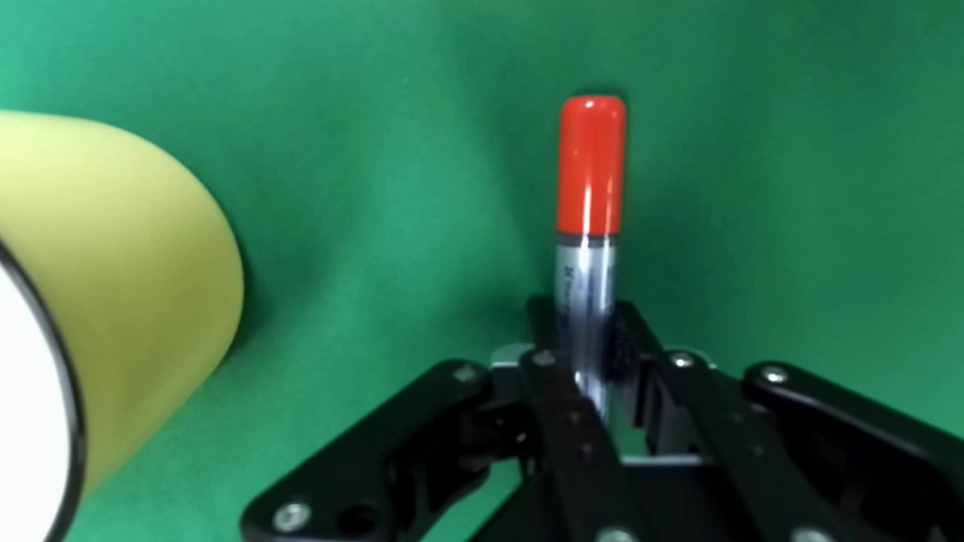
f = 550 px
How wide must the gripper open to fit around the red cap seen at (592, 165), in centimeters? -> 1.8
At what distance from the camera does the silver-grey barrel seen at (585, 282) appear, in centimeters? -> 15.5
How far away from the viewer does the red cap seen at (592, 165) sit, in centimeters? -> 14.9
